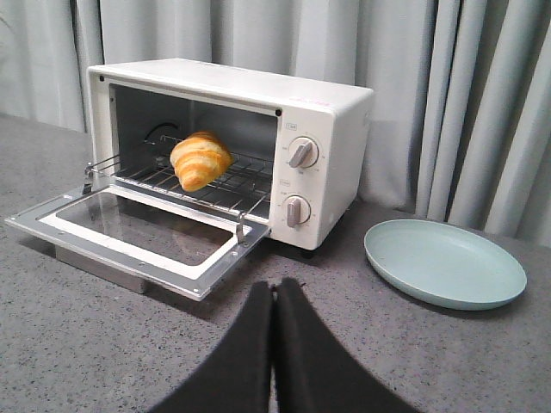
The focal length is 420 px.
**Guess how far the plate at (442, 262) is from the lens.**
0.588 meters

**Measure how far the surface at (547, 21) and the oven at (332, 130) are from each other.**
0.384 meters

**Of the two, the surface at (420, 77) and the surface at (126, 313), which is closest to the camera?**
the surface at (126, 313)

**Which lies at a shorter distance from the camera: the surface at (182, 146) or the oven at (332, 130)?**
the oven at (332, 130)

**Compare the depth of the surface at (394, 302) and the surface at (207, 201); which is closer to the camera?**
the surface at (394, 302)

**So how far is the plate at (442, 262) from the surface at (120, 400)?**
0.438 meters

